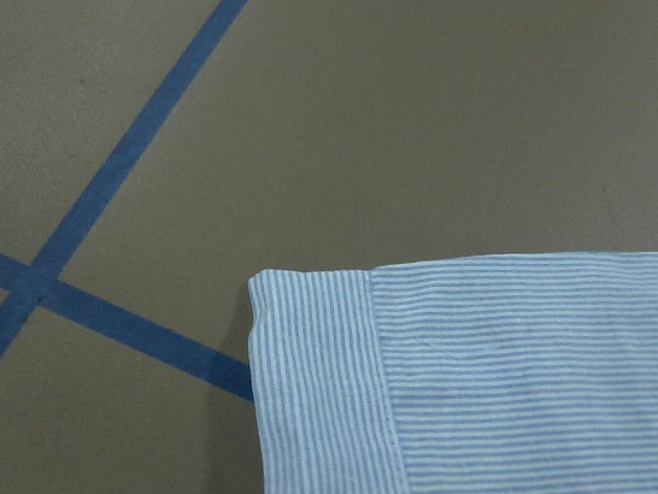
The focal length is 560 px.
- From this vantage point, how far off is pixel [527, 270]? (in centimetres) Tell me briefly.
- The distance from the camera to pixel [527, 270] is 20.9 centimetres.
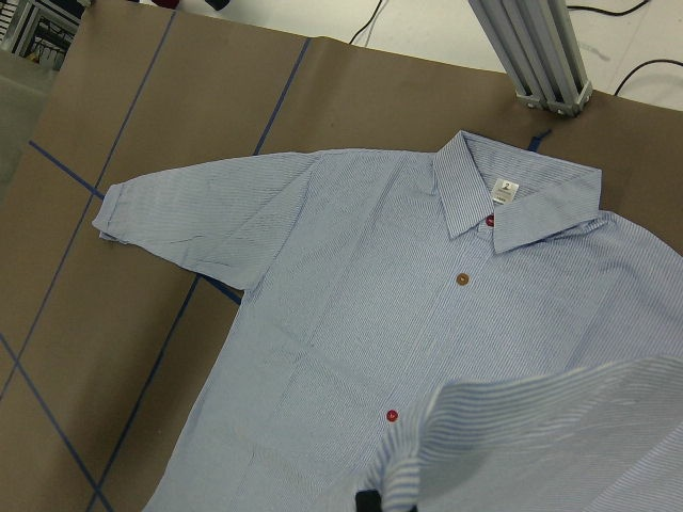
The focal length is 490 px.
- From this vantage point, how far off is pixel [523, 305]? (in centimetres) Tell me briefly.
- The distance from the camera to pixel [523, 305] is 49.3 centimetres.
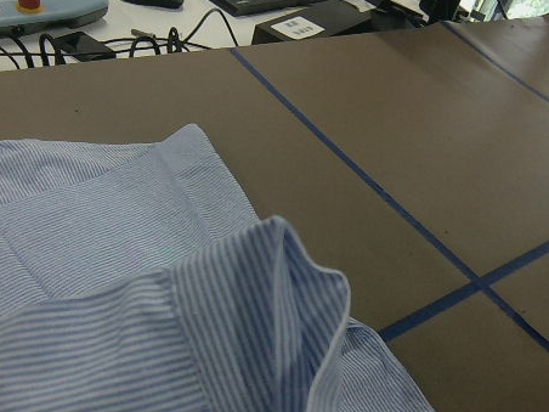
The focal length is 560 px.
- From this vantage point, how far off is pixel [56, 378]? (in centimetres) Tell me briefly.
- The distance from the camera to pixel [56, 378] is 25.8 centimetres.
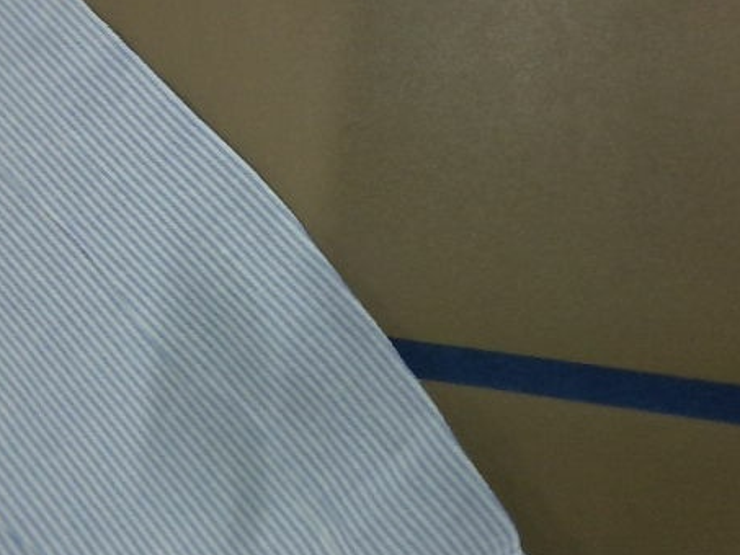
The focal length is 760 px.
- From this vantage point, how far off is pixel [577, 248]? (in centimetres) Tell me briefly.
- The distance from the camera to pixel [577, 248] is 20.1 centimetres.
